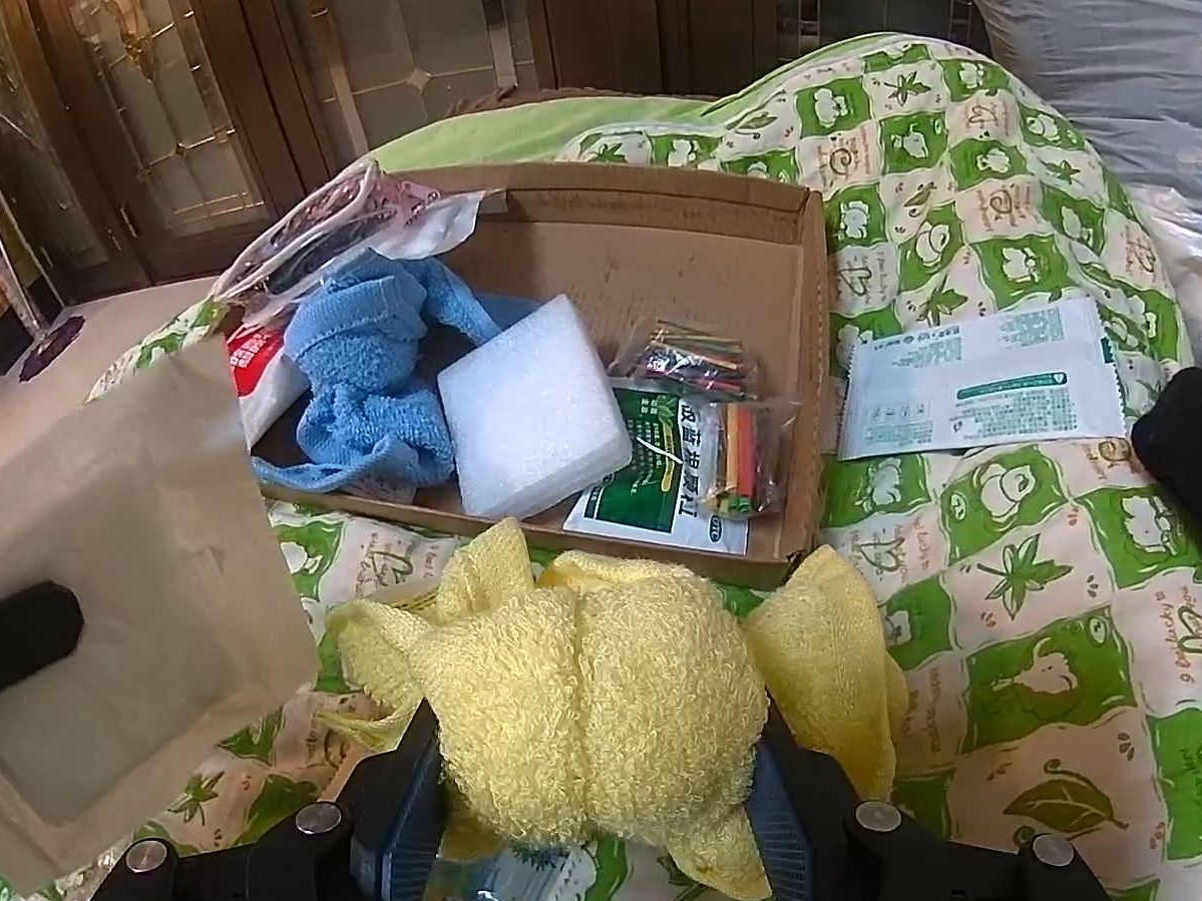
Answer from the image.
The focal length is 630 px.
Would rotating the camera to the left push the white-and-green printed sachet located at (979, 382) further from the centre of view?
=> Yes
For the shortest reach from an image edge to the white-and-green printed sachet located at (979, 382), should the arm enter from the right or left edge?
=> Right
